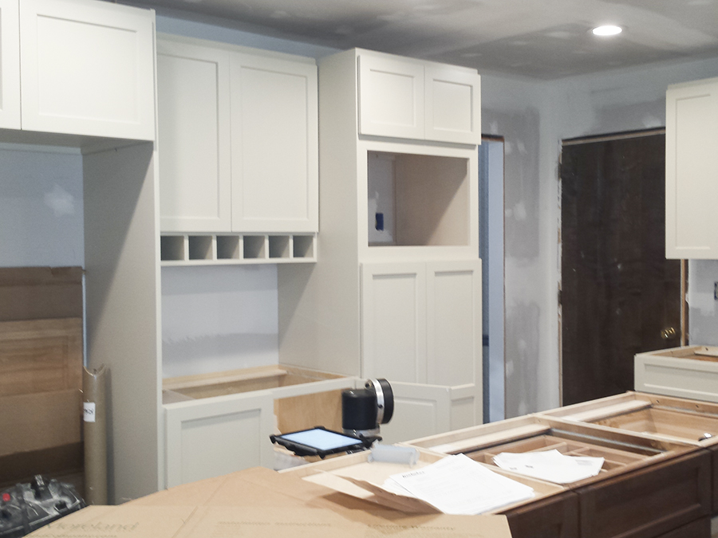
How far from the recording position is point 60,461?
3118 millimetres

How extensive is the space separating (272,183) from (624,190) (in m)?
2.44

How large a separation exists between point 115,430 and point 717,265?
3.36 m

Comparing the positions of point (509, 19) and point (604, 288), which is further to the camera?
point (604, 288)

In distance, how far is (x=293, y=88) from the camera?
353cm

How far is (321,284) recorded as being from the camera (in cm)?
369

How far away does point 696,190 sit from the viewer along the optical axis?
13.3 ft

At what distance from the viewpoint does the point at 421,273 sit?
3.71m

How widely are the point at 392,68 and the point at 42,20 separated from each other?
156 centimetres

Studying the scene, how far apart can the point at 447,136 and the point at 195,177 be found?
1.30 meters

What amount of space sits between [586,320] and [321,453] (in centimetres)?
339

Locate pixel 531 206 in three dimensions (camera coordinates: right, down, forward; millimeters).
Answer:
(1176, -424, 5151)

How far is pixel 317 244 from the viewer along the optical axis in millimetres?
3683

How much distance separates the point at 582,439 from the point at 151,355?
1.62 m

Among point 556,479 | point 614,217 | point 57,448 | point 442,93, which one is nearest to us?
point 556,479

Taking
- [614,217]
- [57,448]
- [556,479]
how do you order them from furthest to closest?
1. [614,217]
2. [57,448]
3. [556,479]

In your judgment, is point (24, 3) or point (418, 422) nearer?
point (24, 3)

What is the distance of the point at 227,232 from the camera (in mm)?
3323

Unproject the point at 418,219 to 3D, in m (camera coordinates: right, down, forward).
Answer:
(0.33, -0.27, 4.20)

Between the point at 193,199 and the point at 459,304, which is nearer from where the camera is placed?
the point at 193,199

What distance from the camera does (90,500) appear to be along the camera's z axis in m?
3.11

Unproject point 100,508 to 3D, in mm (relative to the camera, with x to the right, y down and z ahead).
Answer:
(-502, 466, 1485)

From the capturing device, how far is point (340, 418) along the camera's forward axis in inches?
140
